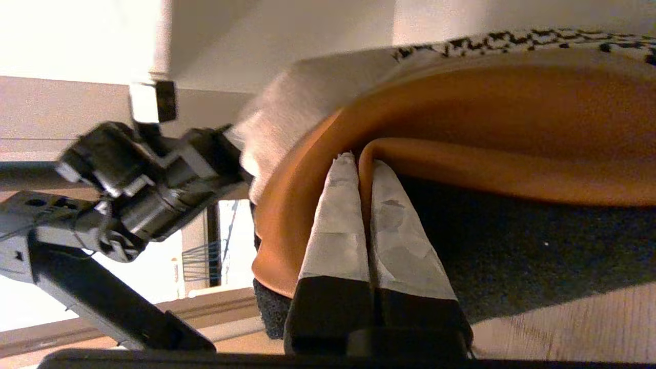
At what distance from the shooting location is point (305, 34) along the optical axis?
0.587 metres

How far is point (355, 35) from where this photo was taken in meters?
0.626

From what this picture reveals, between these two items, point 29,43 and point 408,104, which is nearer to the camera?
point 408,104

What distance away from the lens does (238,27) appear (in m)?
0.540

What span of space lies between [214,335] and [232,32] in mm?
1242

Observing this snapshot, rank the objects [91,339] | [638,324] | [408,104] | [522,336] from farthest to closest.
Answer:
[91,339] > [522,336] > [638,324] > [408,104]

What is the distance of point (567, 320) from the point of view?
47.9 cm

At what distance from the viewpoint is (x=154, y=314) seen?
1.819 feet

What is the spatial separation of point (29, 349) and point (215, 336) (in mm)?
612

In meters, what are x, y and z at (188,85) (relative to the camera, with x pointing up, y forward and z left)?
(0.166, 0.536, 0.228)

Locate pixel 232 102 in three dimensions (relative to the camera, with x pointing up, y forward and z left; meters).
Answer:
(0.147, 0.573, 0.166)

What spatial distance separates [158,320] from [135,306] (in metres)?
0.045

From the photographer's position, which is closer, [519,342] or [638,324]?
[638,324]

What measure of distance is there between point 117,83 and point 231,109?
17.4cm

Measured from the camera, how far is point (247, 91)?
57.5cm

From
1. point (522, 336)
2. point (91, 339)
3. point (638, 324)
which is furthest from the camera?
point (91, 339)

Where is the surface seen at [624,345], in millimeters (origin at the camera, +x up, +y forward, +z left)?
(-202, 419, -378)

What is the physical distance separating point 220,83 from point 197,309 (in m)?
1.134

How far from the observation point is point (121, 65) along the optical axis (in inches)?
19.33

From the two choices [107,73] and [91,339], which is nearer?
[107,73]

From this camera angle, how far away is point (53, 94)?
483mm

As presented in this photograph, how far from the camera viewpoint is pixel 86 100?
50.0 cm

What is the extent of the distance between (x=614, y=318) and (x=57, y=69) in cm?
83.6
